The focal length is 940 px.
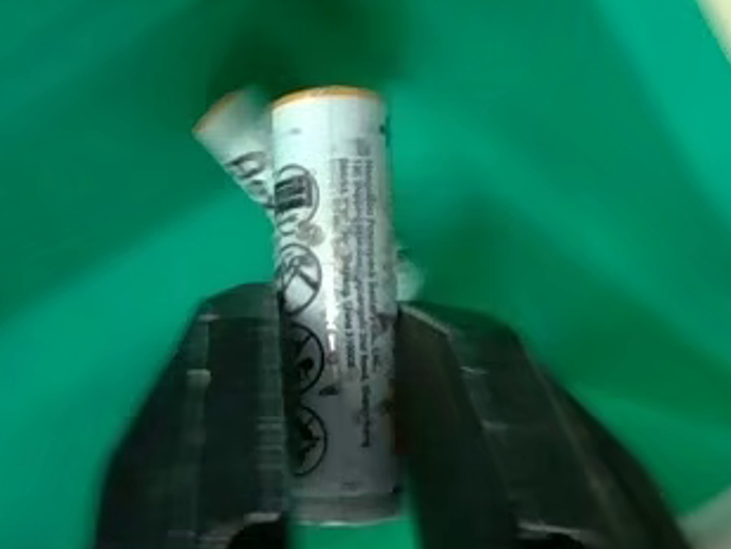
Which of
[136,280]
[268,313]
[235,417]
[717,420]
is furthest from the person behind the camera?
[136,280]

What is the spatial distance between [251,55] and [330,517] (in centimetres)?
9.3

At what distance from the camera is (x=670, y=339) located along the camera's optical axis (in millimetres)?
128

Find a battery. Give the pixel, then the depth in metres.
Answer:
[330, 185], 0.105 metres

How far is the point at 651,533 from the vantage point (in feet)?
0.24

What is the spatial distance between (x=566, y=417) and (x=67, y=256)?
10.8 cm

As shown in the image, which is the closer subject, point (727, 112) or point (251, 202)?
point (727, 112)

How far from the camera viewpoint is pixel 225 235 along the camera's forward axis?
0.550 ft

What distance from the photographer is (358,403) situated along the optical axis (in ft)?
0.33

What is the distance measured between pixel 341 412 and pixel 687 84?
5.3cm

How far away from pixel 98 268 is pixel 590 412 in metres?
0.10

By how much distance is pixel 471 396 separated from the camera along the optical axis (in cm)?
8.3

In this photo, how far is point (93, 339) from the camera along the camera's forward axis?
166 mm

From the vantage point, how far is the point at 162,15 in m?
0.14

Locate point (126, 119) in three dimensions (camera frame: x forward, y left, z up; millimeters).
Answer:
(163, 42, 27)

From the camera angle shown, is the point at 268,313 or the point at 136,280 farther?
the point at 136,280

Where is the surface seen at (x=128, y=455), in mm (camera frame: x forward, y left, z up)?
(73, 19, -15)

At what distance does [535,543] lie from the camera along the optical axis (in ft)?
0.23
